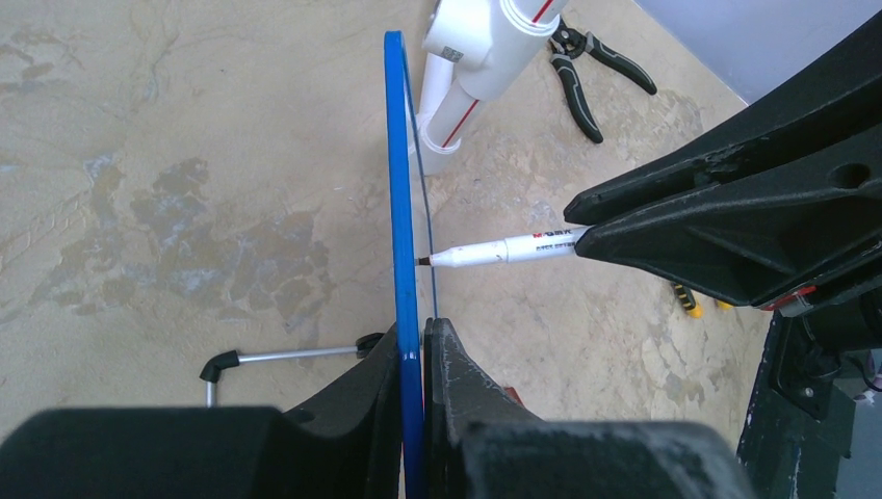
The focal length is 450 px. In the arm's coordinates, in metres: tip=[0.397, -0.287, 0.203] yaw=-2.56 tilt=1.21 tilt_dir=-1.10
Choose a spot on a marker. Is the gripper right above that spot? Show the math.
Marker: pixel (543, 244)
Where the gripper would land: (356, 373)
Gap right in the picture: about 0.042 m
Gap up in the picture: about 0.031 m
Picture right, in the arm's axes = (cos(yaw), sin(yaw)) = (cos(-2.56), sin(-2.56)) = (-0.836, -0.549)
Picture up, in the arm's axes = (-sin(yaw), cos(yaw)) = (0.549, -0.836)
Move = gap right * picture right + gap up * picture up = 0.042 * (-0.836, -0.549) + 0.031 * (0.549, -0.836) = (-0.018, -0.049) m
Target = tip + move = (0.397, -0.287) + (-0.018, -0.049) = (0.379, -0.336) m
Distance to move = sqrt((-0.018)^2 + (-0.049)^2) = 0.052 m
Lined up (within 0.02 m)? 0.052 >= 0.02, so no
